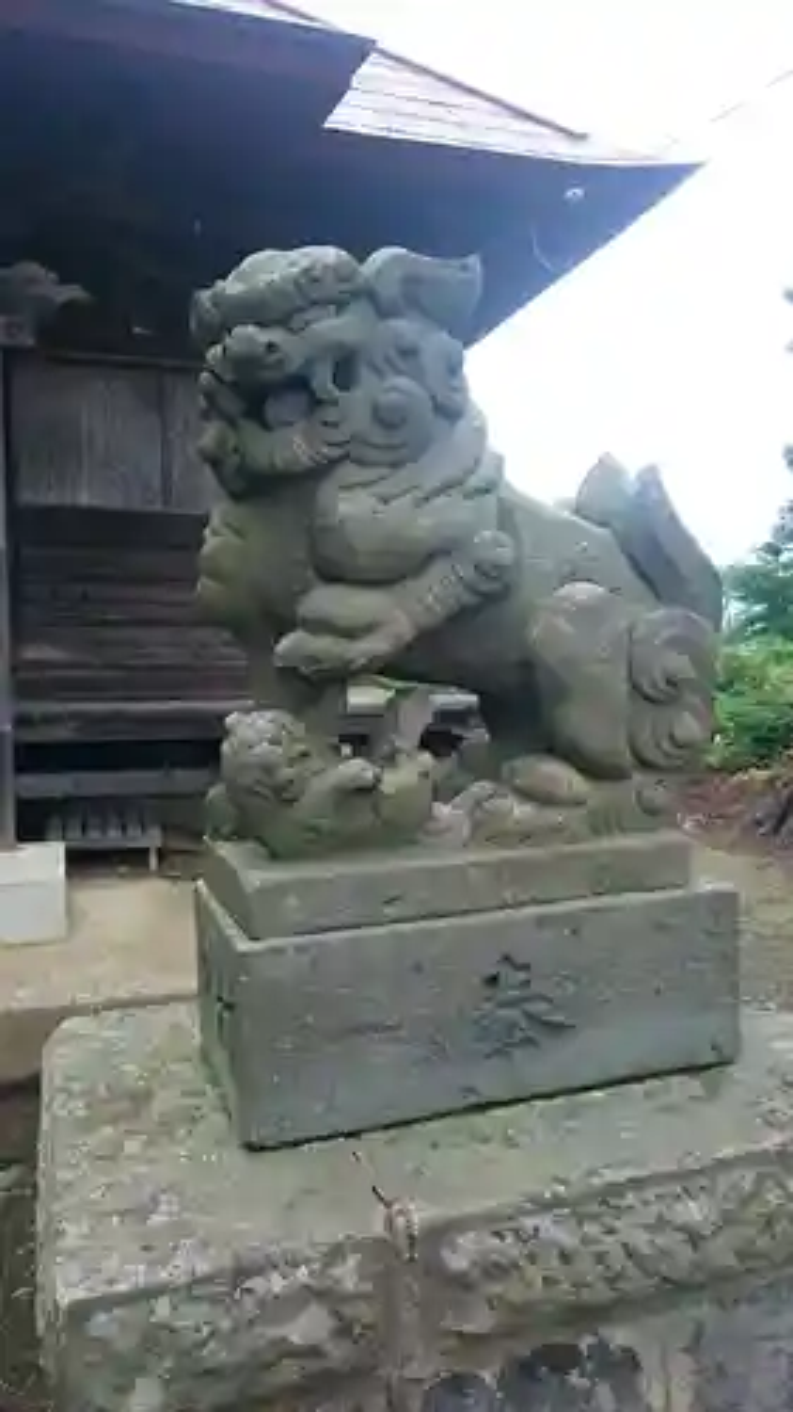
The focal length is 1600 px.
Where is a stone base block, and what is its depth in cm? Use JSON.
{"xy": [458, 981], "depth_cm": 204.1}
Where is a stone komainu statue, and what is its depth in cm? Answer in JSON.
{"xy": [436, 552], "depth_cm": 205.5}
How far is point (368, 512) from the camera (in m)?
2.02
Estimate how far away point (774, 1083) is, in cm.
216.6
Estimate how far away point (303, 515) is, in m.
2.06
